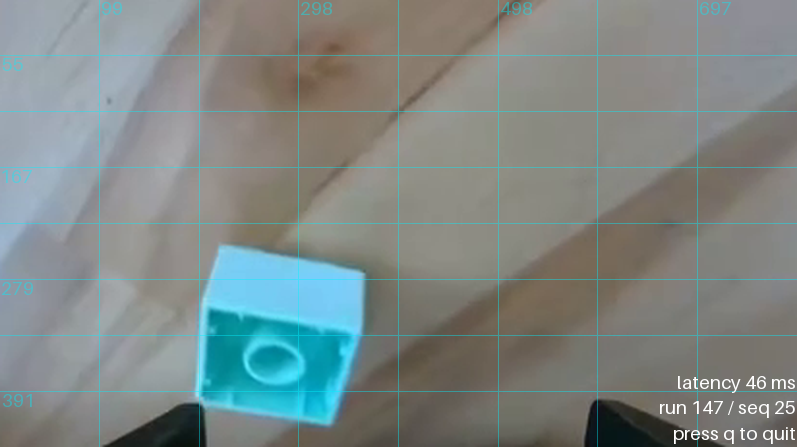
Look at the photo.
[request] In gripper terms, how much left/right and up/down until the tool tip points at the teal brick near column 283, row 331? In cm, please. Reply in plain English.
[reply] Lining the jaws up with the teal brick near column 283, row 331 requires a translation of 2.3cm to the left and 0.8cm up.
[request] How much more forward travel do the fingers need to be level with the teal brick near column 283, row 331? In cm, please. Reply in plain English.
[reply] Projected onto the approach axis, the distance from the fingertips to the teal brick near column 283, row 331 comes to 2.5cm.
